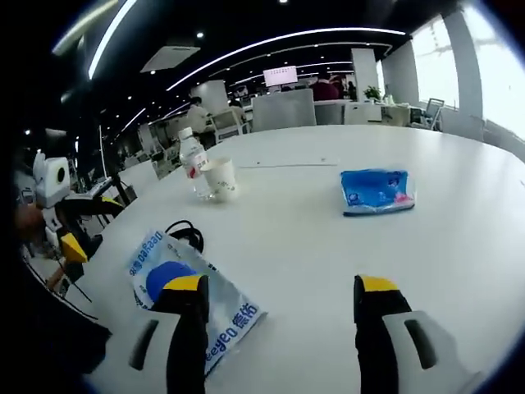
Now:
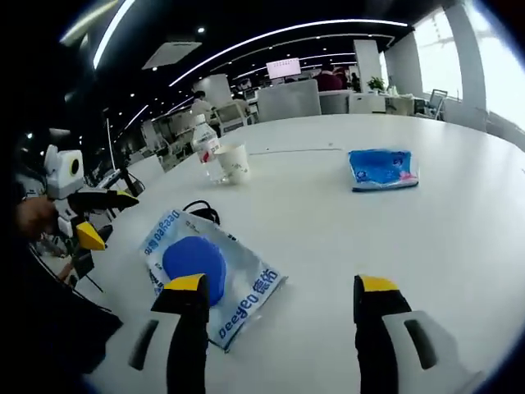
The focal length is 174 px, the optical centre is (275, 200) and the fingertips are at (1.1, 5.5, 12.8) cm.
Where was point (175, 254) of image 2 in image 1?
[159, 275]
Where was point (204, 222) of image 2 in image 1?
[186, 247]
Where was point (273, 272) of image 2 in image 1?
[253, 307]
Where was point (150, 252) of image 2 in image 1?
[135, 273]
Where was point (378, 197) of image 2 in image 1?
[372, 221]
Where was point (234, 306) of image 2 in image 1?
[213, 338]
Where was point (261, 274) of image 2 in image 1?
[240, 308]
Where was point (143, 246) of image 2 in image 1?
[128, 266]
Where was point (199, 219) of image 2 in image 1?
[181, 244]
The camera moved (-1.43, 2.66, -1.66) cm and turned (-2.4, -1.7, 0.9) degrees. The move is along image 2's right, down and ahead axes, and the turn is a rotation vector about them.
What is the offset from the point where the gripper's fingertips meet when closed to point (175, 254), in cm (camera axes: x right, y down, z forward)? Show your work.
Same point in image 1: (159, 275)
Lens distortion: too large to triangulate
Depth by eye ≈ 21.1 cm
Right of the camera ≈ -14.3 cm
Down from the camera ≈ 7.6 cm
From the fingertips = (right, down, depth) - fingertips = (-14.3, 7.6, 21.1) - (1.1, 5.5, 12.8) = (-15.4, 2.1, 8.3) cm
Would closing now pinch that exact spot? no
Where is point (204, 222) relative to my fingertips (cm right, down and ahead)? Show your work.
Same point in image 1: (186, 247)
Lens distortion: too large to triangulate
Depth by eye ≈ 23.8 cm
Right of the camera ≈ -10.4 cm
Down from the camera ≈ 3.1 cm
From the fingertips = (right, down, depth) - fingertips = (-10.4, 3.1, 23.8) - (1.1, 5.5, 12.8) = (-11.5, -2.4, 11.0) cm
Would closing now pinch that exact spot? no
